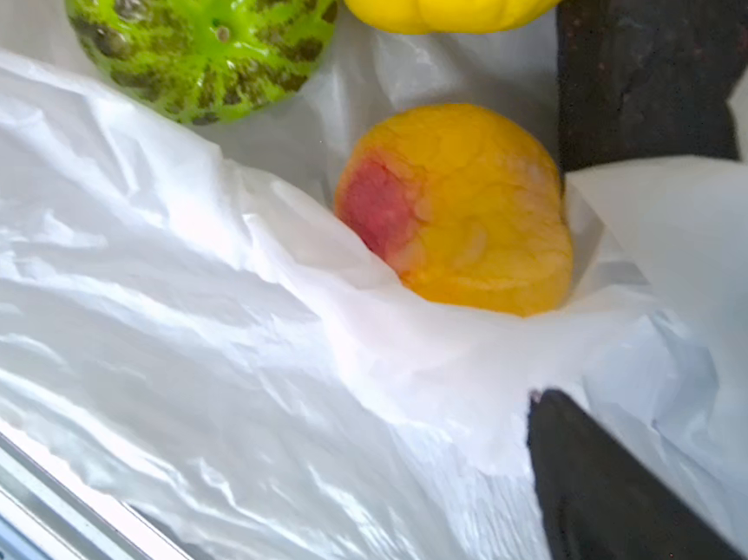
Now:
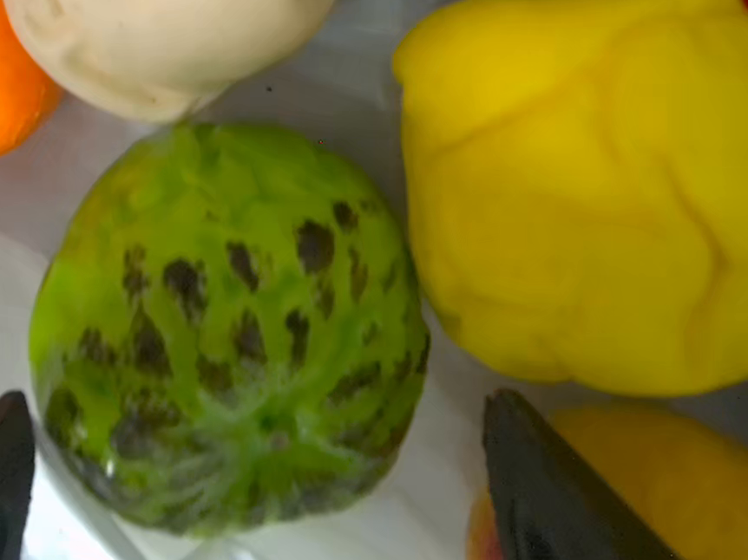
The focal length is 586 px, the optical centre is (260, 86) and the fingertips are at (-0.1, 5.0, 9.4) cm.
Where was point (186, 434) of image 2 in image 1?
[162, 8]
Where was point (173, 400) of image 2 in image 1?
out of view
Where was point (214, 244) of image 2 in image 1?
out of view
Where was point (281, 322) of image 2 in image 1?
out of view
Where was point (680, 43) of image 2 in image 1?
out of view
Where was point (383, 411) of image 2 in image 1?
[293, 22]
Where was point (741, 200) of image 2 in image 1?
out of view
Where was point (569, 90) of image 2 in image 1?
out of view
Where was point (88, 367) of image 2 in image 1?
out of view
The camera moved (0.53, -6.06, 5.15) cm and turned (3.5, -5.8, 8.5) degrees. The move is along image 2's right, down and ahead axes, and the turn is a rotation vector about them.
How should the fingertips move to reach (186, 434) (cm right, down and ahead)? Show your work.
Same point in image 1: (162, 8)
Lens distortion: small
Without the rotation = (162, 8) rotated by (-3.5, 5.8, -8.5) degrees = (215, 56)
Shift in y = 56 - 434 = -378 px
Pixels from centre = 56 - 86 = -30 px
Depth = (focal length · move down - pixels from centre · move ahead) / shift = (586 · (-6.06) - (-30) · 5.15) / (-378) = (-3551.16 - (-154.5)) / (-378) = -3396.66 / (-378) = 9.0 cm
Right of the camera ≈ -1.1 cm
Down from the camera ≈ 5.0 cm
Offset = (right, down, depth) - fingertips = (-1.1, 5.0, 9.0) - (-0.1, 5.0, 9.4) = (-1.0, 0.0, -0.4) cm
If I closed now, would that point be between the fingertips? yes
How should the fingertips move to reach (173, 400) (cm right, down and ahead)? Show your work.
Same point in image 1: out of view, so can't triangulate
Depth by eye ≈ 9.2 cm
Right of the camera ≈ -1.3 cm
Down from the camera ≈ 4.6 cm
Offset = (right, down, depth) - fingertips = (-1.3, 4.6, 9.2) - (-0.1, 5.0, 9.4) = (-1.2, -0.4, -0.2) cm
If I closed now, would that point be between the fingertips? yes
